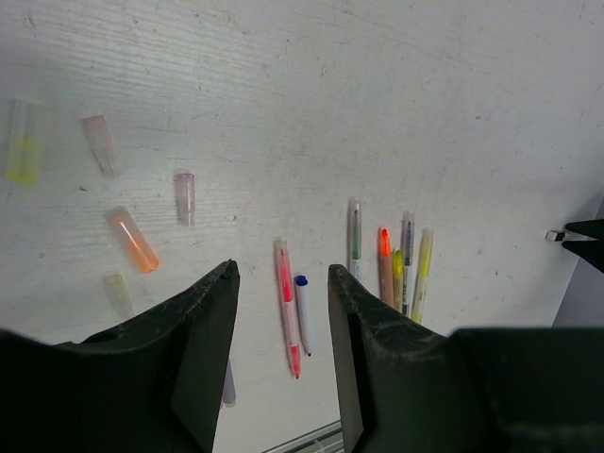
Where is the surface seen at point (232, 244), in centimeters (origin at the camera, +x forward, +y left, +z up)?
(26.5, 4.4, -1.1)

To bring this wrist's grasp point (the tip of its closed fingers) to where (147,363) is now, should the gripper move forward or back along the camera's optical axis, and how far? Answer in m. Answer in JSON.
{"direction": "back", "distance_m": 0.084}

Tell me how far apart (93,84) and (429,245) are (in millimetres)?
331

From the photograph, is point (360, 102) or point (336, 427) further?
point (336, 427)

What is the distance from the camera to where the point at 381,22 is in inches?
10.56

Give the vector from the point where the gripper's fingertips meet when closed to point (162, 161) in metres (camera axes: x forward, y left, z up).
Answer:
(0.070, 0.073, 0.057)

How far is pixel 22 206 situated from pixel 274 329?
0.658 ft

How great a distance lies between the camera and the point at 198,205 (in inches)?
9.48

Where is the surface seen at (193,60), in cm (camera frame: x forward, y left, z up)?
(21.0, 5.8, 9.7)

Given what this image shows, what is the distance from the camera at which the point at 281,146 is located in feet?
0.85

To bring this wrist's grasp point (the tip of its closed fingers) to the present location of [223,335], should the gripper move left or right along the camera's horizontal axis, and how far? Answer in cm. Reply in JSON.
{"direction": "left", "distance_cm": 2.0}

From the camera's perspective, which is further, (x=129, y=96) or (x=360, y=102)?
(x=360, y=102)

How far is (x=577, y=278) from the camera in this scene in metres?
0.68

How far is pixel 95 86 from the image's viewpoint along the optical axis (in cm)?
18.9

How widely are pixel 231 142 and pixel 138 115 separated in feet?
0.19

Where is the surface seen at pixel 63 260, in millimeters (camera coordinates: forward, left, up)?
(209, 131, -17)

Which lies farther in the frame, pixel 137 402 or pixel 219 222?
pixel 219 222

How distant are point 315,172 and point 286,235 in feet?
0.17

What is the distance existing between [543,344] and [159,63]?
21.9cm

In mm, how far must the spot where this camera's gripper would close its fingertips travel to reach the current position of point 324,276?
180

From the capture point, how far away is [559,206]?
53.3 cm

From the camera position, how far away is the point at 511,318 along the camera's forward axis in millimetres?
579

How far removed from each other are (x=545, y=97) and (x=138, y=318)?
49.4 centimetres

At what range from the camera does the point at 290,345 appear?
32.4 centimetres

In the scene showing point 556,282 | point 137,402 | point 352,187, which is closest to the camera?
point 137,402

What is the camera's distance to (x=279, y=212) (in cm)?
27.7

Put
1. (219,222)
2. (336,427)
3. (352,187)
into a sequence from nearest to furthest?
(219,222) < (352,187) < (336,427)
